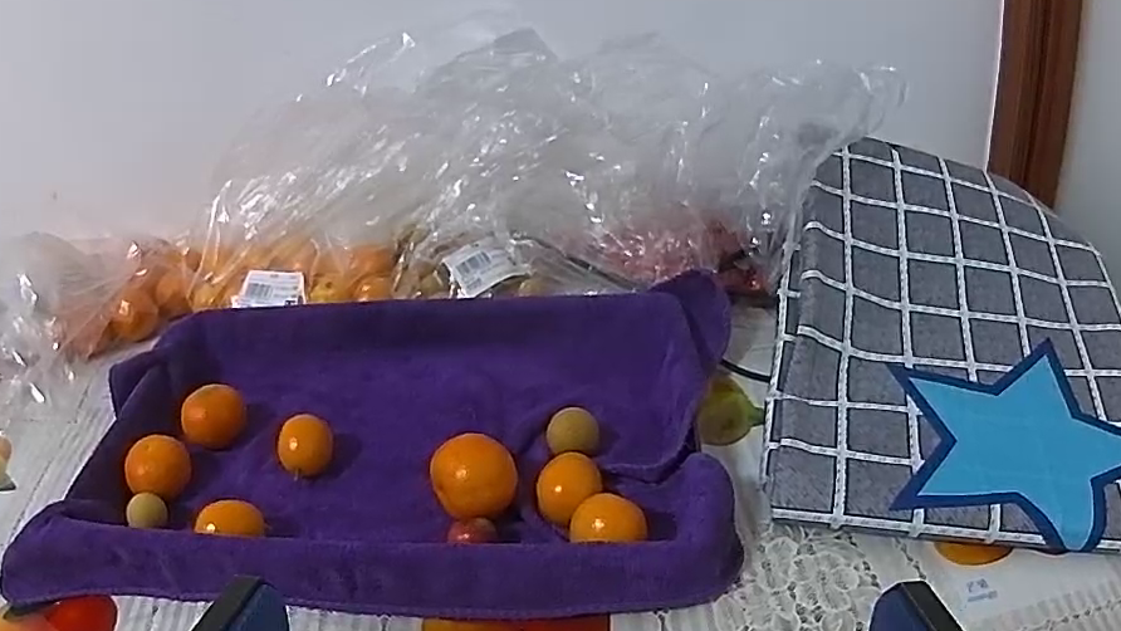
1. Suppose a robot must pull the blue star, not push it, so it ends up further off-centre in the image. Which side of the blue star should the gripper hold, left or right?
right
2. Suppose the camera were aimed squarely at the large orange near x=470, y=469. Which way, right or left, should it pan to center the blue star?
right
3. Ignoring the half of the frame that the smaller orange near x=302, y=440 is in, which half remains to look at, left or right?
right
